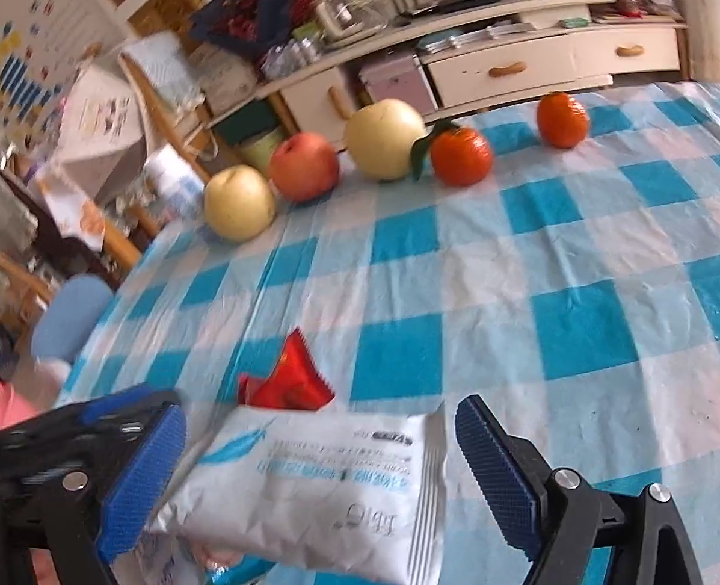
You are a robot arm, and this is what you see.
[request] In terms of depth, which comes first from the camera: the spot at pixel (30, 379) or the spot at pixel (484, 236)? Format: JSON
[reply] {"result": "spot at pixel (484, 236)"}
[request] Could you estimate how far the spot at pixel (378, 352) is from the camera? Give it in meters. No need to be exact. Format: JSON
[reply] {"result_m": 0.23}
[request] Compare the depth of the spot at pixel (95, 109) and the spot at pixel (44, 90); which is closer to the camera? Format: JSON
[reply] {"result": "spot at pixel (95, 109)"}
